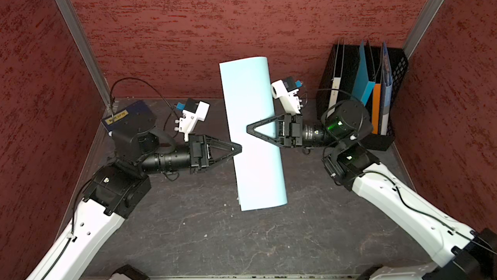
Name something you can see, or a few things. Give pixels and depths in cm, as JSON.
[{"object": "dark blue box", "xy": [136, 120], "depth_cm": 46.6}, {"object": "orange book", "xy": [376, 109], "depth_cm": 93.7}, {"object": "blue patterned book", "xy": [386, 85], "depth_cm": 86.7}]
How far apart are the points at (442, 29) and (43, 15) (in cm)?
123.7
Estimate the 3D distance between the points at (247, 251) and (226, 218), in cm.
11.6
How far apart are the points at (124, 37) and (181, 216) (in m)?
0.670
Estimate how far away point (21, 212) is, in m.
0.747
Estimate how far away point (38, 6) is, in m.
0.818
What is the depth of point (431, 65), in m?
0.950
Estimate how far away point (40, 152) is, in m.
0.826
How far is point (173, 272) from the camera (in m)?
0.801
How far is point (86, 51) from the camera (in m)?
1.047
